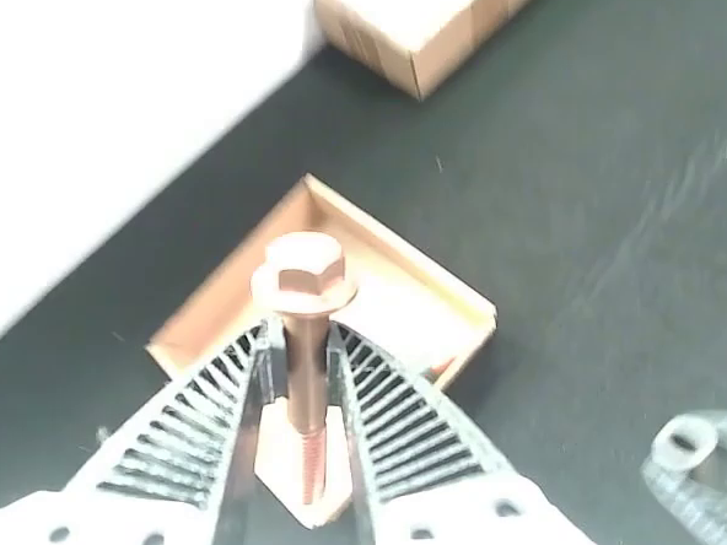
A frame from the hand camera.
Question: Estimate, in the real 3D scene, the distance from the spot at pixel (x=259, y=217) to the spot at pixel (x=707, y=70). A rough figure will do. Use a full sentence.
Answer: The distance separating the spot at pixel (x=259, y=217) and the spot at pixel (x=707, y=70) is roughly 35 centimeters.

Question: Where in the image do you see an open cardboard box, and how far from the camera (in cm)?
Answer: (x=453, y=295), 37 centimeters

